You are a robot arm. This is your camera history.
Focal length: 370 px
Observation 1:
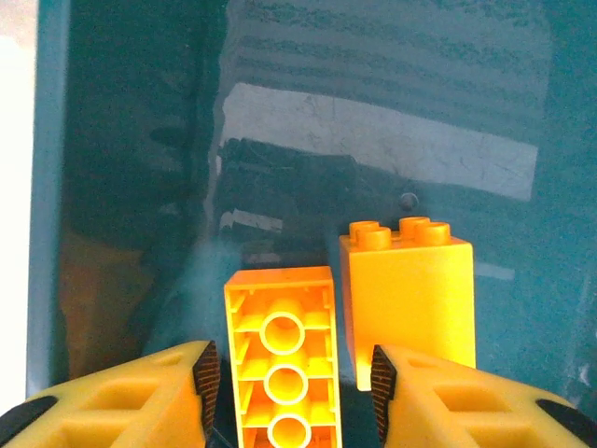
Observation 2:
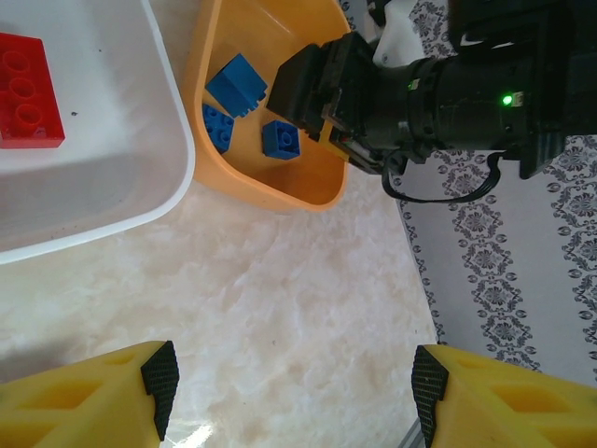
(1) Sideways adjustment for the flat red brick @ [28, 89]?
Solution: Left 6.3 inches.
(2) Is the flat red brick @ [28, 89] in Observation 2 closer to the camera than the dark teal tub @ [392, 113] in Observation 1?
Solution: No.
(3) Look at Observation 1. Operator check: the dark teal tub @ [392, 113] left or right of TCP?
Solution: Right.
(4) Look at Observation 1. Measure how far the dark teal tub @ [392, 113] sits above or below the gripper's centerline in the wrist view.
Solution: Up 2.1 inches.
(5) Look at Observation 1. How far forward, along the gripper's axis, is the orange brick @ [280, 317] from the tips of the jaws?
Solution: Around 0.7 inches.
